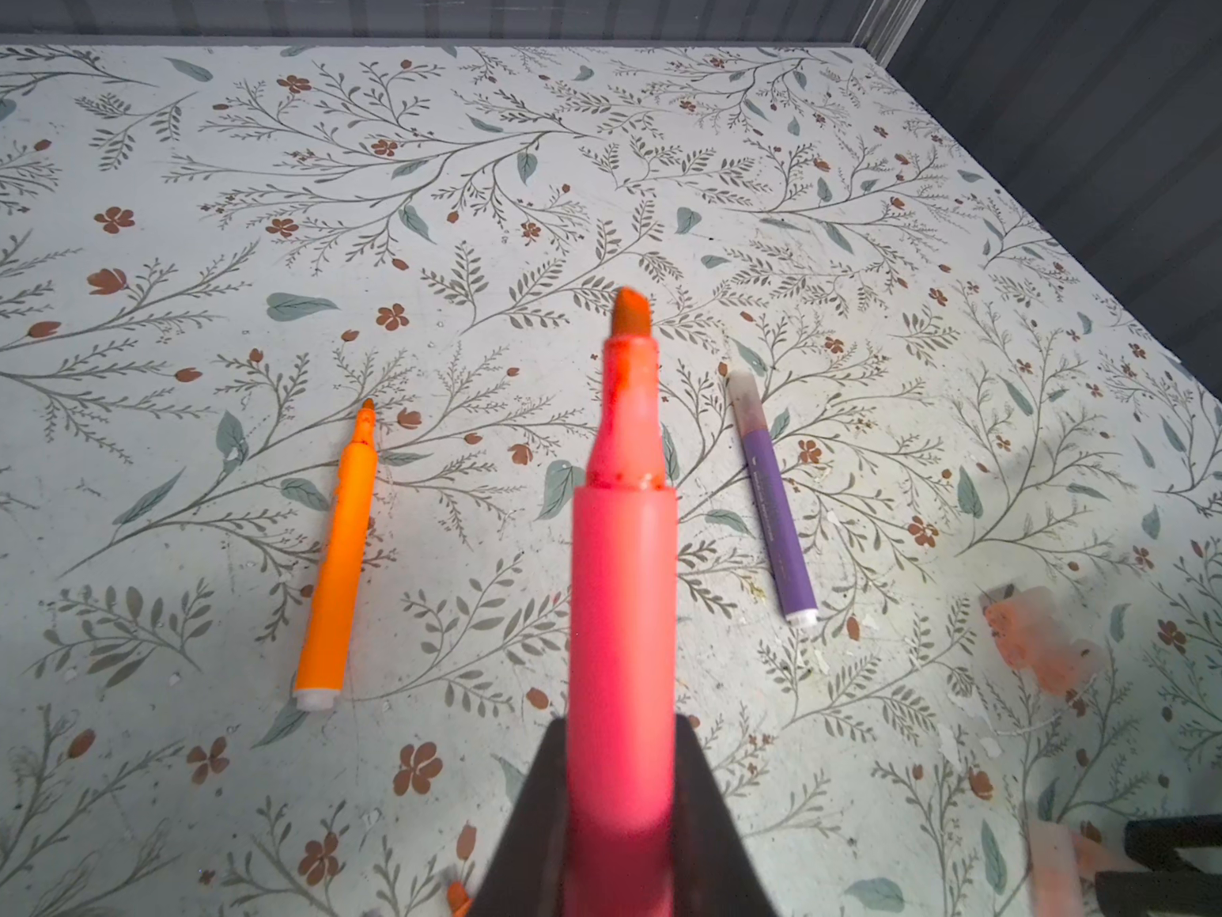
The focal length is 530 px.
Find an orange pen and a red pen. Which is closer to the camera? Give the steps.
Orange pen: pixel (340, 559), depth ~ 20.8 cm
Red pen: pixel (623, 575), depth ~ 6.9 cm
Depths: 6.9 < 20.8
Closer: red pen
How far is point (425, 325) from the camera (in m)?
0.29
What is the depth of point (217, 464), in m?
0.23
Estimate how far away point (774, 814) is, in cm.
21.6
